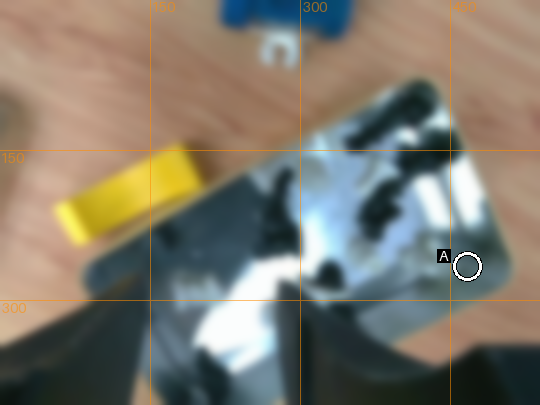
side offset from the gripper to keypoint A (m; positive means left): -0.136
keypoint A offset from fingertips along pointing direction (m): 0.050
